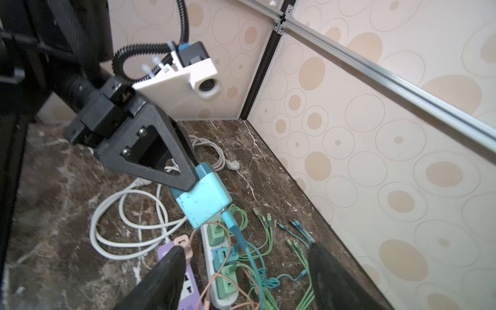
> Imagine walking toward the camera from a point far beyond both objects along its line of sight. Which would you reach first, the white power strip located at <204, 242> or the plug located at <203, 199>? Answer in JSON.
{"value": "the white power strip"}
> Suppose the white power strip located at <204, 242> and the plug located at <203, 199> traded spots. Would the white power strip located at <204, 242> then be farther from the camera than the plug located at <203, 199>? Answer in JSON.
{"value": "no"}
